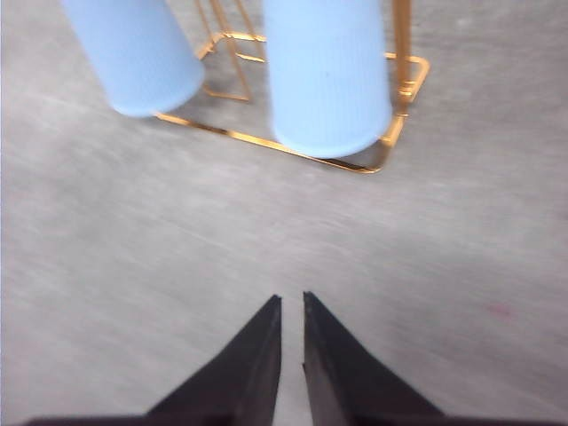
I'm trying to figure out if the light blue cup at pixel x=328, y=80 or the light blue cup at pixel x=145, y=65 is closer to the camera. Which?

the light blue cup at pixel x=328, y=80

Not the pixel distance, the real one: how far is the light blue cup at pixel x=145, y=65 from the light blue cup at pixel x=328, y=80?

150 mm

